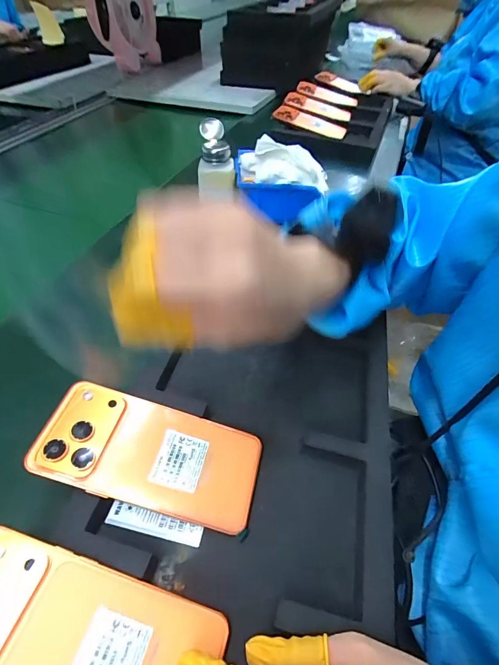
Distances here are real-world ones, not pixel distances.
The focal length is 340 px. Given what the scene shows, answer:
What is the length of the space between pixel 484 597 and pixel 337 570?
3.99 inches

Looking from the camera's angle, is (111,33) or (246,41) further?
(111,33)

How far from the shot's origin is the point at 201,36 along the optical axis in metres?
1.071

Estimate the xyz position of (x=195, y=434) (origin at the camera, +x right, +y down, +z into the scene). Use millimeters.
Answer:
(-44, 84, 279)

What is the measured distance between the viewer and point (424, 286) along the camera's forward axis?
327 mm

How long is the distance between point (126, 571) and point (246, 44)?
2.939 feet

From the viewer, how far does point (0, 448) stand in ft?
0.962

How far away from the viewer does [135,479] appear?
24.9 cm

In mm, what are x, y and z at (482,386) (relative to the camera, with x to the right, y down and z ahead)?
(182, 43, 267)

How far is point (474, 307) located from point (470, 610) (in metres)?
0.213

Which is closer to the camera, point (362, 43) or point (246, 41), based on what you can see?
point (246, 41)

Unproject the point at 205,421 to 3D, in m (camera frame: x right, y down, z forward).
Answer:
(-0.037, 0.075, 0.285)

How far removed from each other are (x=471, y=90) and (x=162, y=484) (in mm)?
977

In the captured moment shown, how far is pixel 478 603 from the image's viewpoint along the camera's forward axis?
0.755 ft

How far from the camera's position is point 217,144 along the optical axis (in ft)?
1.567

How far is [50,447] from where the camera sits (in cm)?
24.3

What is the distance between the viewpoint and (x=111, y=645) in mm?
192

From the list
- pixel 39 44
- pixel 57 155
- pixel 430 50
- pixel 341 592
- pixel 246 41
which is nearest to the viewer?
pixel 341 592

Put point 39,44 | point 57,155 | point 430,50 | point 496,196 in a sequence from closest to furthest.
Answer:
1. point 496,196
2. point 39,44
3. point 430,50
4. point 57,155

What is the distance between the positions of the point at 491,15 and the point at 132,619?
3.700ft

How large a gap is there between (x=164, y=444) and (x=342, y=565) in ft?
0.501

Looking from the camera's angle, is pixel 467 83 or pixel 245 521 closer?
pixel 245 521

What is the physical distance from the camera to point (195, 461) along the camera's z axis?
264 millimetres
